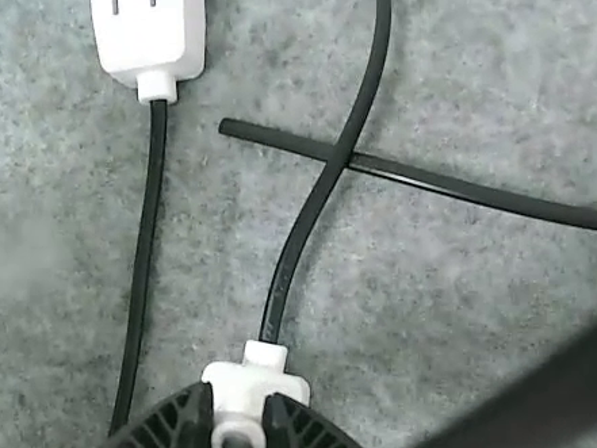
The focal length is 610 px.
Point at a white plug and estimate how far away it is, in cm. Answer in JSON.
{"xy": [149, 27], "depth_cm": 17.0}
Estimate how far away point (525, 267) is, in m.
0.163
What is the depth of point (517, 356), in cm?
16.2
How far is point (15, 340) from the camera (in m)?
0.205
